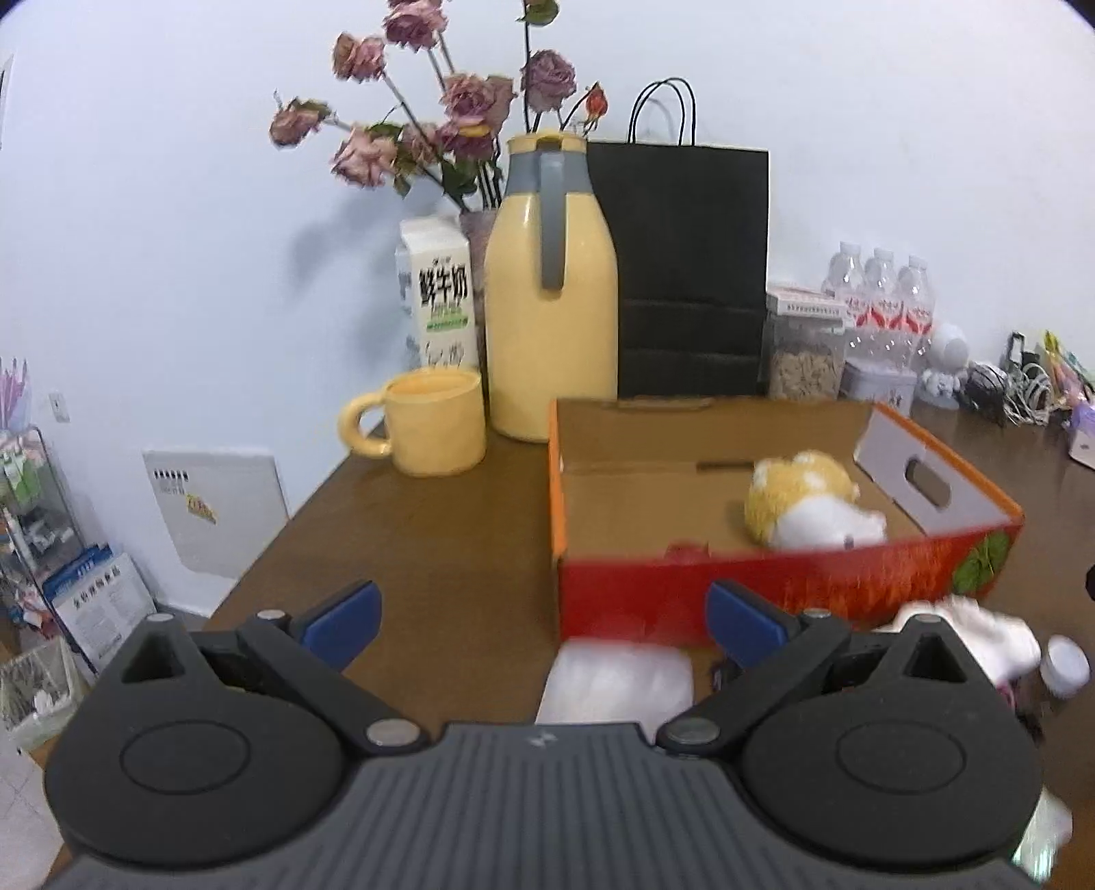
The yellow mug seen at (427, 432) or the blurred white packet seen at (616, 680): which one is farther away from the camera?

the yellow mug

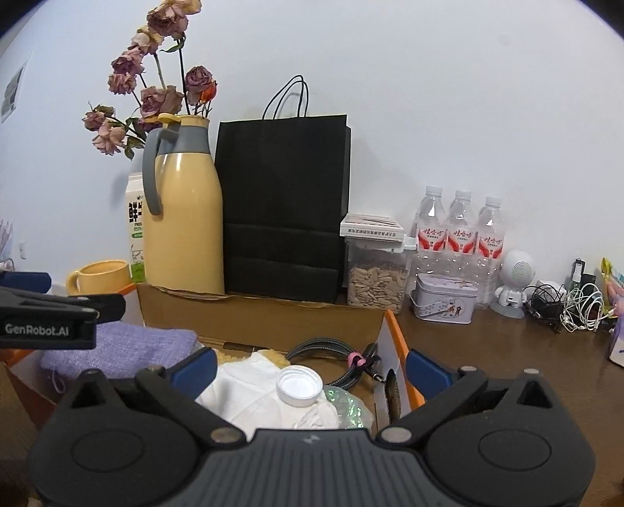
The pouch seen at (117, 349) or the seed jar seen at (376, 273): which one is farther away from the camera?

the seed jar

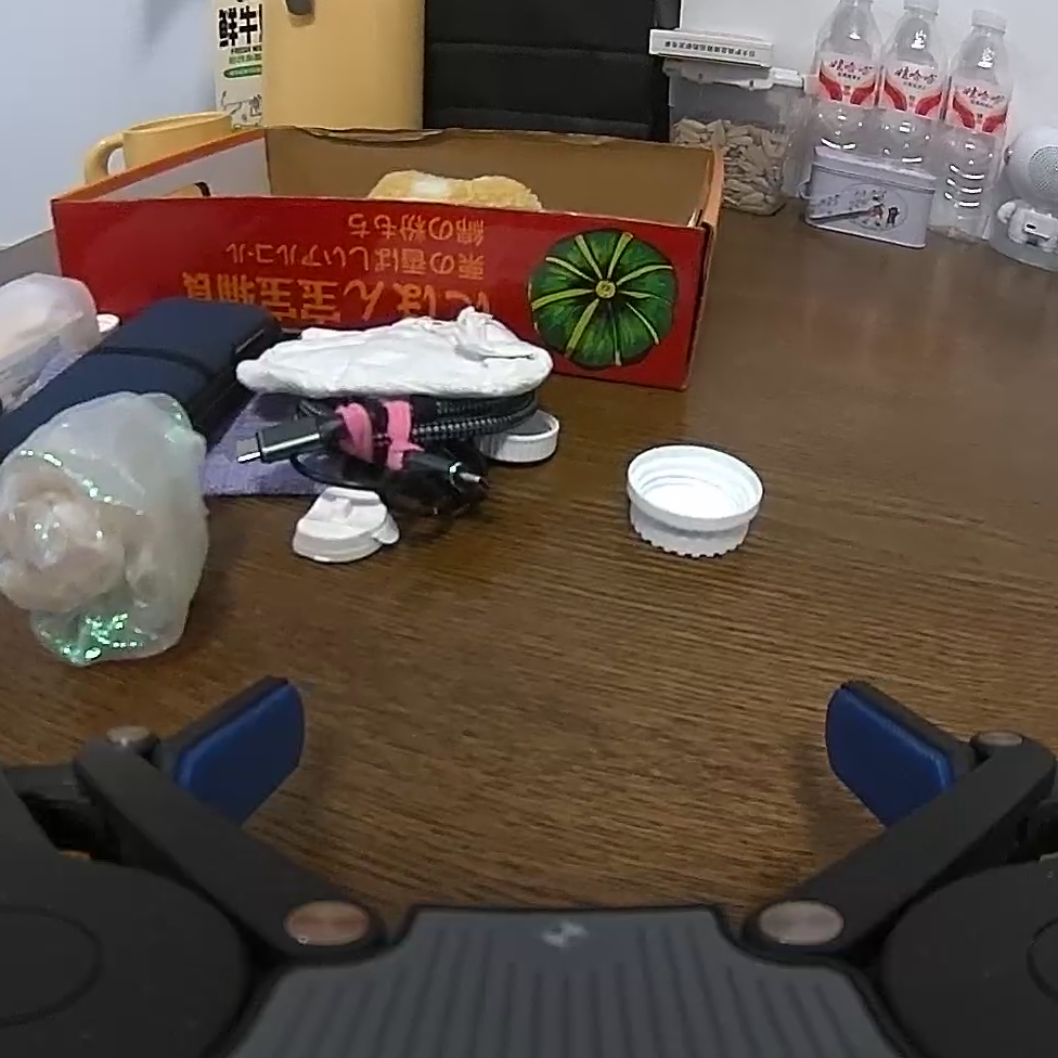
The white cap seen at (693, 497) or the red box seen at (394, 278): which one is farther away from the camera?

the red box

